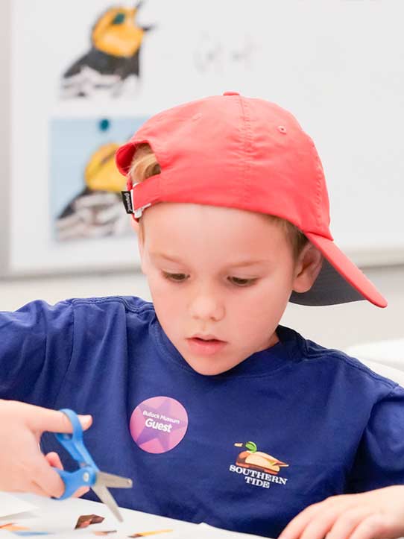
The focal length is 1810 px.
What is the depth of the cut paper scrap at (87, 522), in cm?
132.8
